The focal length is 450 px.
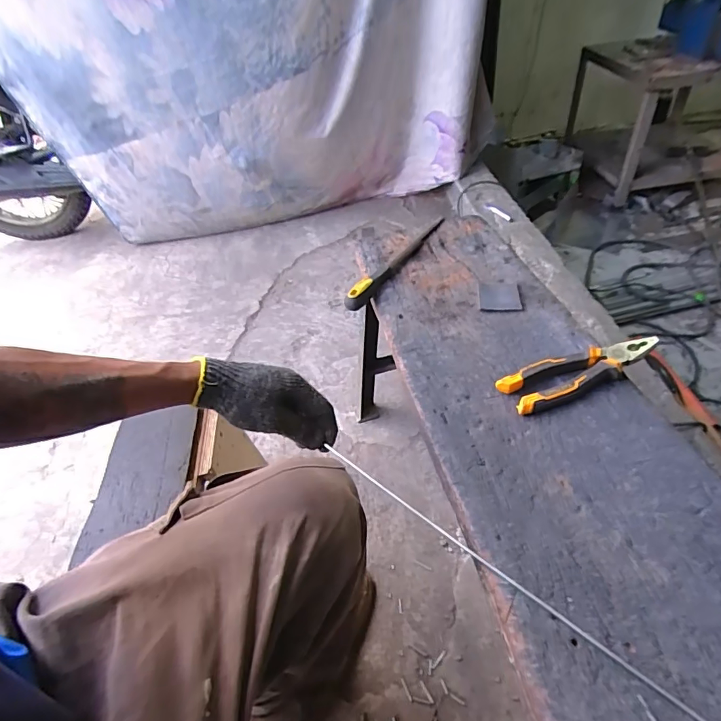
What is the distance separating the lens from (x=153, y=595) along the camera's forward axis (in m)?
0.35

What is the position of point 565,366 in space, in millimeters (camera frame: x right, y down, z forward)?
(240, 7, 520)

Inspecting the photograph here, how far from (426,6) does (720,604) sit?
1675mm

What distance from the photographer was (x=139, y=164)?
4.889 feet

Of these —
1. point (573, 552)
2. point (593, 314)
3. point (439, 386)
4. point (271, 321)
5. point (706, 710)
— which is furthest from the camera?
point (271, 321)

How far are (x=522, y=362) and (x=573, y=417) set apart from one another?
0.10 metres

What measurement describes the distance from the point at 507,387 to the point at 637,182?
78.33 inches

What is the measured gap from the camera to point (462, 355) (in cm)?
58.5

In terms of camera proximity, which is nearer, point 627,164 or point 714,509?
point 714,509

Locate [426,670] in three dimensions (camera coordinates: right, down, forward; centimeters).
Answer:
(10.3, 47.3, 68.0)

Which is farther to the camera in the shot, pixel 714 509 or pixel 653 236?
pixel 653 236

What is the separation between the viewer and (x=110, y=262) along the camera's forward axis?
70.21 inches

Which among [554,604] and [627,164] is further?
[627,164]

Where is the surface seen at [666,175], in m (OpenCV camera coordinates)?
(1.383, -0.828, 1.999)

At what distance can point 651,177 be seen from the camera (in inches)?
77.71

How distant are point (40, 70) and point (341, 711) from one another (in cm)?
168.7

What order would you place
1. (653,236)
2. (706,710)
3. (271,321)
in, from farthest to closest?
1. (653,236)
2. (271,321)
3. (706,710)

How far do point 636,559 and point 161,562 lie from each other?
0.40m

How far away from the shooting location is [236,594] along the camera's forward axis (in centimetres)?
35.5

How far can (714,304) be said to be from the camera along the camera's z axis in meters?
1.52

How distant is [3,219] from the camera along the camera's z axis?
1921mm

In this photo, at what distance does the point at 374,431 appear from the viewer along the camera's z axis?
101.4 cm

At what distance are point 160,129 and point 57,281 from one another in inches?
31.50
